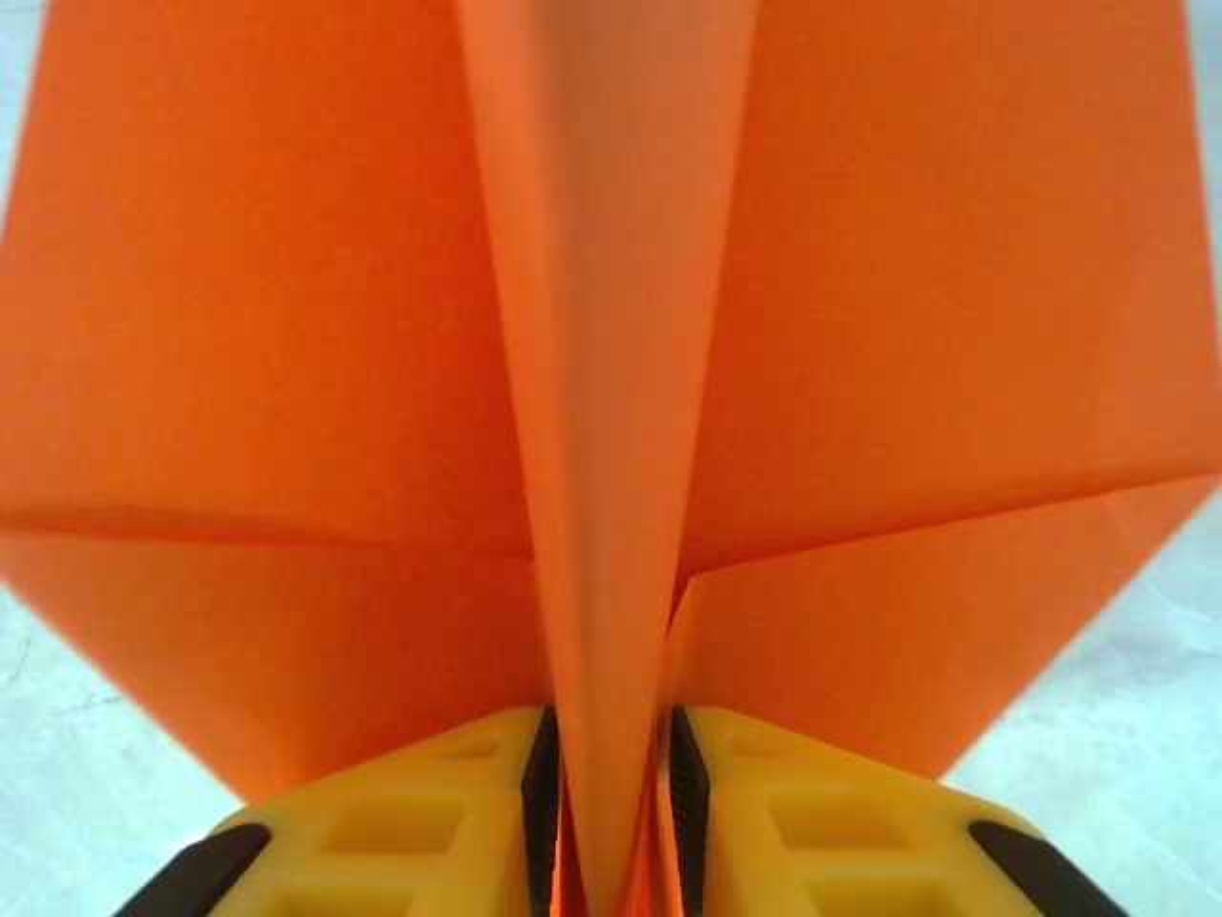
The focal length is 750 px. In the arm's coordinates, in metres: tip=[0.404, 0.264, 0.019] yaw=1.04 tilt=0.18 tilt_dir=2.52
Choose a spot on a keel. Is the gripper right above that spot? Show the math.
Keel: pixel (608, 574)
Going straight down, the gripper lands at: (614, 744)
Gap right in the image ≈ 0.000 m
Gap up in the image ≈ 0.026 m
Image right, in the arm's axes = (cos(yaw), sin(yaw)) = (cos(1.04), sin(1.04)) = (0.506, 0.862)
Image up, in the arm's axes = (-sin(yaw), cos(yaw)) = (-0.862, 0.506)
Move = gap right × image right + gap up × image up = 0.000 × (0.506, 0.862) + 0.026 × (-0.862, 0.506) = (-0.022, 0.013) m
New position = tip + move = (0.404, 0.264) + (-0.022, 0.013) = (0.382, 0.277) m
Distance to move = √((-0.022)² + 0.013²) = 0.026 m
Lined up (within 0.02 m)? 0.026 ≥ 0.02, so no
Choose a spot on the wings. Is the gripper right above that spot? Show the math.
Wings: pixel (917, 287)
Going straight down, the gripper lands at: (614, 744)
Gap right in the image ≈ 0.033 m
Gap up in the image ≈ 0.055 m
Image right, in the arm's axes = (cos(yaw), sin(yaw)) = (cos(1.04), sin(1.04)) = (0.506, 0.862)
Image up, in the arm's axes = (-sin(yaw), cos(yaw)) = (-0.862, 0.506)
Move = gap right × image right + gap up × image up = 0.033 × (0.506, 0.862) + 0.055 × (-0.862, 0.506) = (-0.031, 0.056) m
New position = tip + move = (0.404, 0.264) + (-0.031, 0.056) = (0.373, 0.320) m
Distance to move = √((-0.031)² + 0.056²) = 0.064 m
Lined up (within 0.02 m)? 0.064 ≥ 0.02, so no
